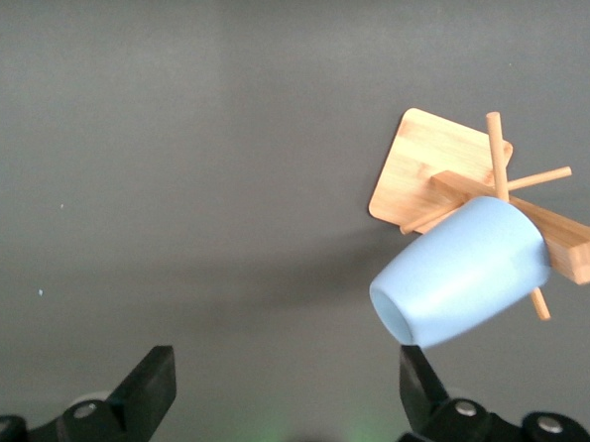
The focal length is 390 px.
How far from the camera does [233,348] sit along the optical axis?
2.107 ft

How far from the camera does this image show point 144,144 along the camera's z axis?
58.0 centimetres

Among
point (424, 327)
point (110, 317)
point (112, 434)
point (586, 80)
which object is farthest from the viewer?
point (110, 317)

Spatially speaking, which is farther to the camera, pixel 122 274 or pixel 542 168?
pixel 122 274

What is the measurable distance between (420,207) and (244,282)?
296 mm

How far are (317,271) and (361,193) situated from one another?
13.8 cm

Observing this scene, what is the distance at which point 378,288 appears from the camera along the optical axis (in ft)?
0.877

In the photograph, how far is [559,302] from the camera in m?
0.579

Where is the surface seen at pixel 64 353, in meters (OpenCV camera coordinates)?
(-0.400, 0.230, 0.670)

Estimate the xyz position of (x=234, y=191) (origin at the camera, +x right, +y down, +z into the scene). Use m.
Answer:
(-0.091, -0.044, 0.584)

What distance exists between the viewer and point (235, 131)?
0.564 metres

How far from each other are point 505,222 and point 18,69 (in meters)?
0.671

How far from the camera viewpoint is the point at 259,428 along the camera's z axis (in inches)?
26.49

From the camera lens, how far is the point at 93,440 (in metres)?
0.092

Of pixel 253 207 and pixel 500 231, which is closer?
pixel 500 231

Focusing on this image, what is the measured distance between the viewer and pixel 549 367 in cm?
60.4

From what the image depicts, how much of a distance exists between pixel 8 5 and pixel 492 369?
91.2 centimetres

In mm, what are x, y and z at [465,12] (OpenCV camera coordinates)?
(228, -280, 505)

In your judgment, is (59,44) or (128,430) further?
(59,44)

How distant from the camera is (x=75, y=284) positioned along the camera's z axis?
2.098ft

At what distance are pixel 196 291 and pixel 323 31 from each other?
437 millimetres

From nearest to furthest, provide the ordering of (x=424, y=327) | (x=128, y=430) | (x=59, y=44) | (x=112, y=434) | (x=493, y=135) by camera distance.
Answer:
(x=112, y=434) < (x=128, y=430) < (x=424, y=327) < (x=493, y=135) < (x=59, y=44)

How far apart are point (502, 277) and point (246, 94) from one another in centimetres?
42.8
